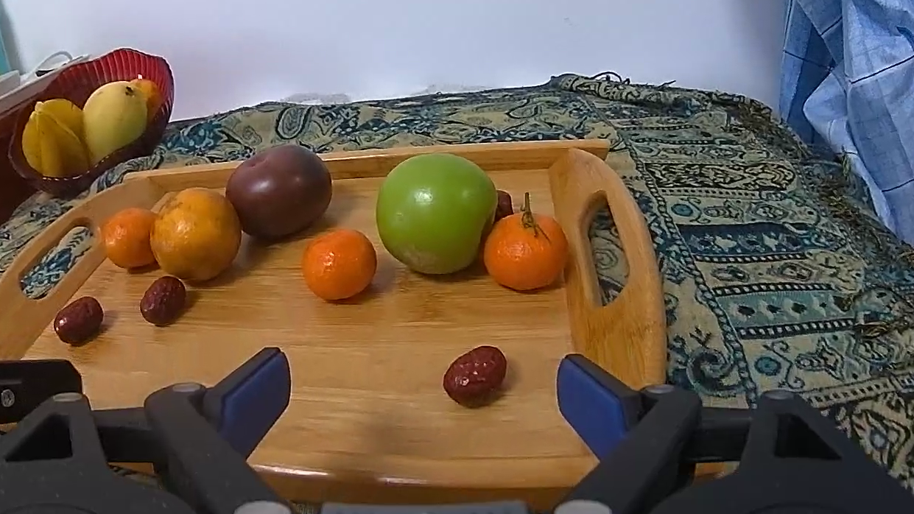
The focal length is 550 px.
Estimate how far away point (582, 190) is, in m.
0.299
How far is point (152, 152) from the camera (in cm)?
53.5
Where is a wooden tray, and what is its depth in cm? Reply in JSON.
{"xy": [372, 426], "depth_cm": 20.0}
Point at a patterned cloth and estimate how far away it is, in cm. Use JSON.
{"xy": [789, 286], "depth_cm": 24.1}
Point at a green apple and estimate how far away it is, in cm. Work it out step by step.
Location: (437, 203)
Edge pixels: (408, 266), (457, 156)
Span in pixels = sqrt((457 - 408)^2 + (266 - 156)^2) = 120 px
Actual span ≈ 5.7 cm
Distance from the camera = focal length * actual span / span in pixels = 550 * 5.7 / 120 = 26.1 cm
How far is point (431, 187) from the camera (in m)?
0.250
